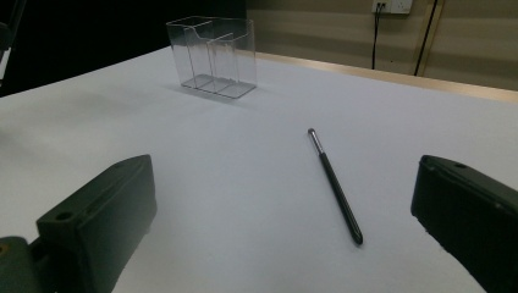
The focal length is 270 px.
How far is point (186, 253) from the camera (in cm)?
19.1
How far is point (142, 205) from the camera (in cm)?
8.0
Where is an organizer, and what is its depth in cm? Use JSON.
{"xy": [213, 45], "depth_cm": 36.6}
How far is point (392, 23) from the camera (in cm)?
129.2
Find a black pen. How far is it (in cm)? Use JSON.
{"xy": [354, 231], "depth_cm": 19.0}
